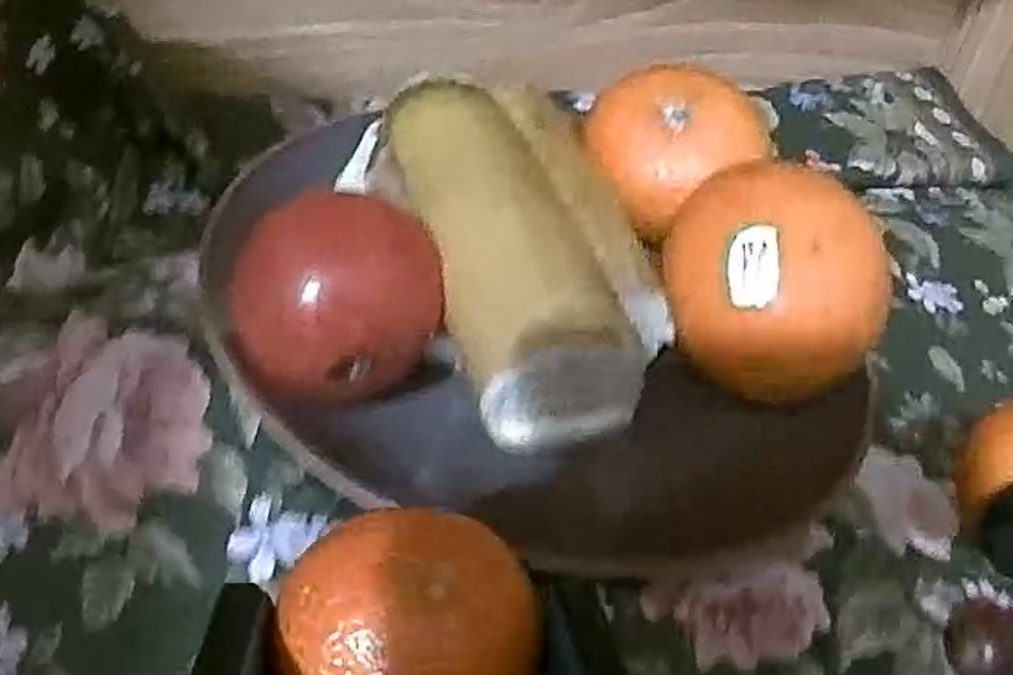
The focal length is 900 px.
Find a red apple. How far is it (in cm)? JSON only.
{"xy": [333, 293], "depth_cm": 18.7}
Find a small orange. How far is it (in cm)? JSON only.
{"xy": [409, 637], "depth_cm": 10.5}
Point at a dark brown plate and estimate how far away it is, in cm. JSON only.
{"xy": [647, 505], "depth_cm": 20.6}
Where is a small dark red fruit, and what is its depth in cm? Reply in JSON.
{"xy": [991, 644], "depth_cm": 17.6}
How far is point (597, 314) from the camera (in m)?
0.185
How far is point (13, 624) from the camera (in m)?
0.173
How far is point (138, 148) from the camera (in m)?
0.279
